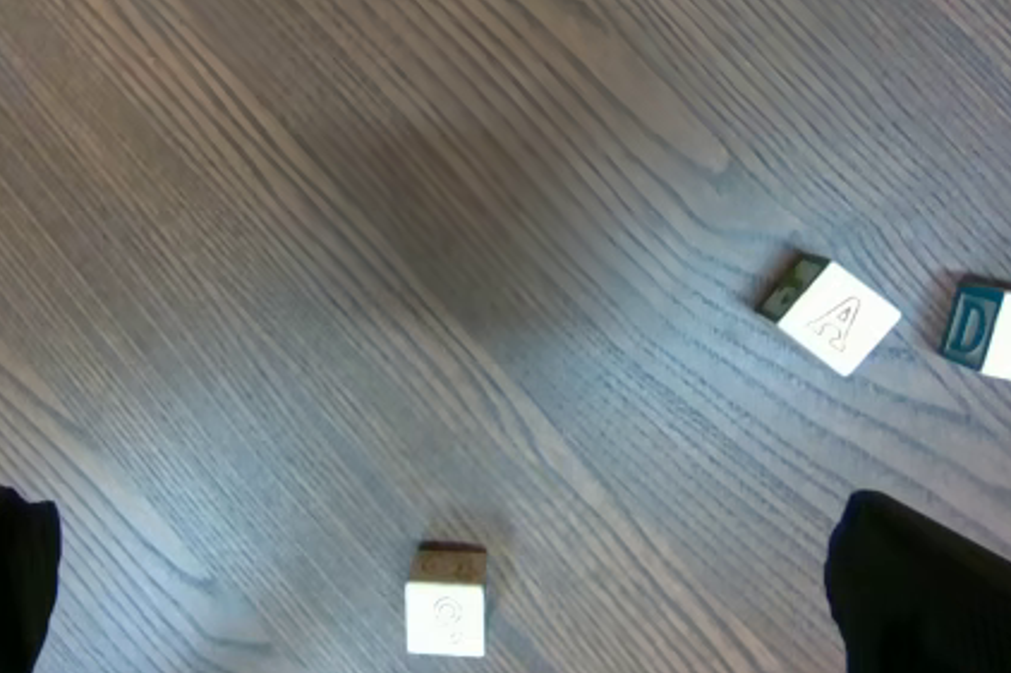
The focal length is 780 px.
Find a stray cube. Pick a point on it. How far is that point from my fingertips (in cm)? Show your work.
Where the fingertips would meet: pixel (405, 535), depth ≈ 9.5 cm
Stray cube: pixel (444, 590), depth ≈ 30.1 cm
Ahead = object depth - fingertip depth = 30.1 - 9.5 = 20.6 cm
Right of the fingertips ≈ 1.3 cm
Down from the fingertips ≈ 9.4 cm
Straight-line distance = sqrt(ahead^2 + right^2 + down^2) = sqrt(20.6^2 + 1.3^2 + 9.4^2) = 22.7 cm
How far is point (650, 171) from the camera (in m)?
0.30
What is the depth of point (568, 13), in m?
0.30
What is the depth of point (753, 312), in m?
0.30
